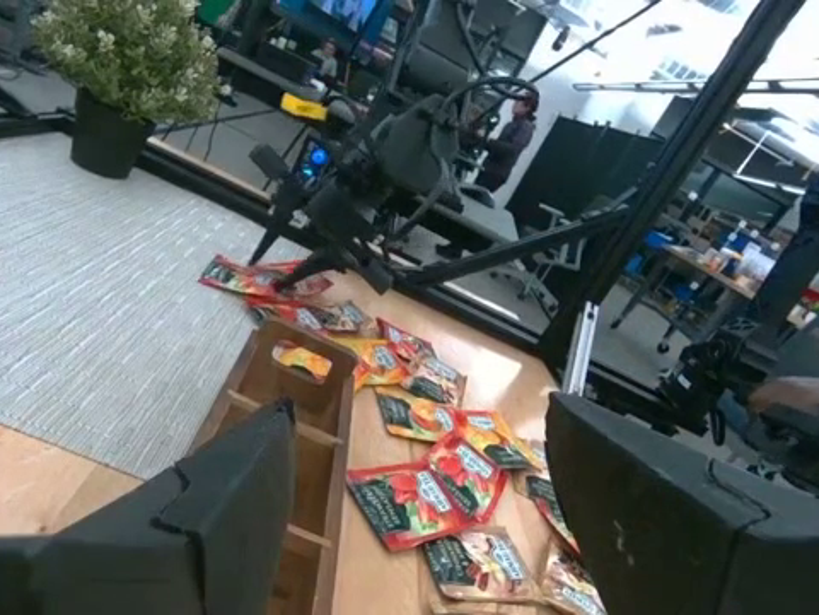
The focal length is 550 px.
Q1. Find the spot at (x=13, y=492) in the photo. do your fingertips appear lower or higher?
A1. Higher

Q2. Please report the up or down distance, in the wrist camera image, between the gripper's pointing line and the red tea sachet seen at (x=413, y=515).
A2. 7.4 in down

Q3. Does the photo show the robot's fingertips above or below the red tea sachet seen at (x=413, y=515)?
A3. Above

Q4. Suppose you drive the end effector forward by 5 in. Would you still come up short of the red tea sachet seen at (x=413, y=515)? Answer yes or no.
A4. Yes

